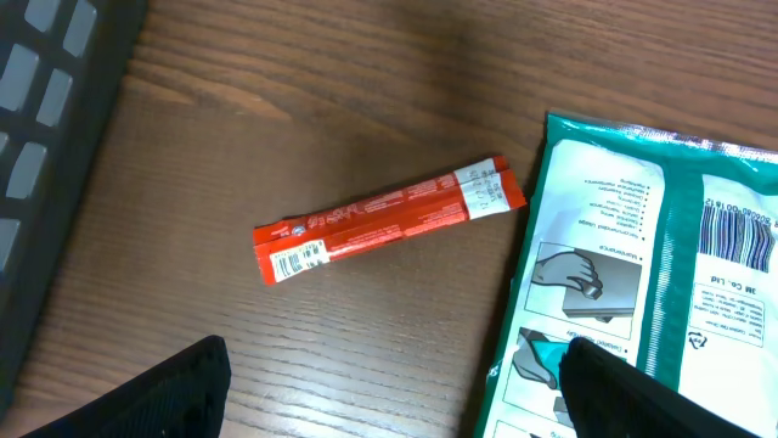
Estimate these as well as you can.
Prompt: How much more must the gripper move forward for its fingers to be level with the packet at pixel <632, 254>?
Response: 103 millimetres

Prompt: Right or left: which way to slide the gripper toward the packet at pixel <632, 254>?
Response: Right

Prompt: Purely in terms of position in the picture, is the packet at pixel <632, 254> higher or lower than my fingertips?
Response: Higher

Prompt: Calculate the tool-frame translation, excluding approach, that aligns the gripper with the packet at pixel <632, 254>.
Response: Right by 125 millimetres, down by 33 millimetres

